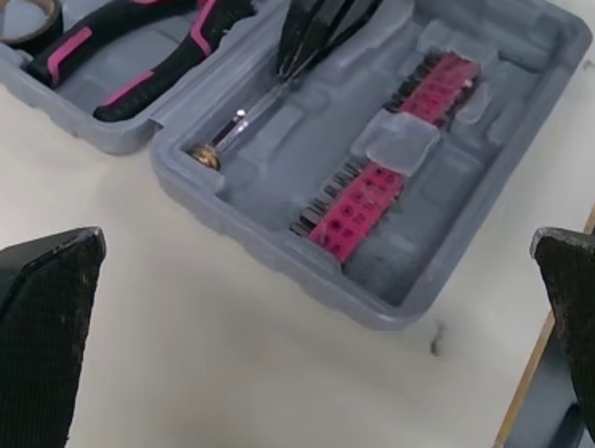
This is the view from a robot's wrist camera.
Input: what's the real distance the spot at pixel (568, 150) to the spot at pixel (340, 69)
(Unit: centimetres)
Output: 11.1
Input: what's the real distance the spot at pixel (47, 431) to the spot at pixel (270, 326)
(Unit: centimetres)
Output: 15.2
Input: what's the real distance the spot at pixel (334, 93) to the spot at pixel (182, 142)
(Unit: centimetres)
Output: 7.5
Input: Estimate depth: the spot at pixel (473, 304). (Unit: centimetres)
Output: 24.3
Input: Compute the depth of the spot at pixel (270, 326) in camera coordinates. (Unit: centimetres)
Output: 22.6
